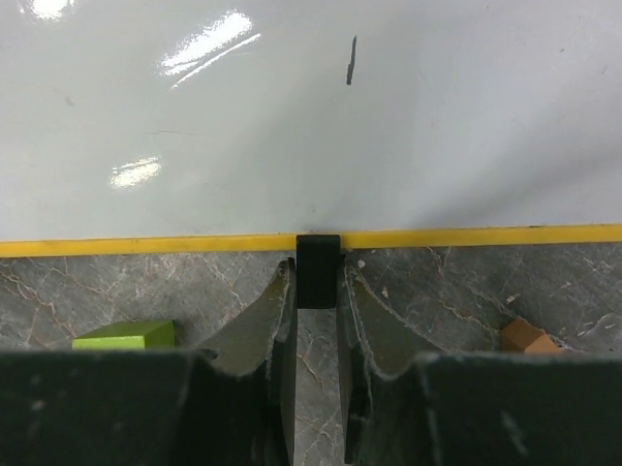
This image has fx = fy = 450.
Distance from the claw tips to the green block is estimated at 6.7 cm.
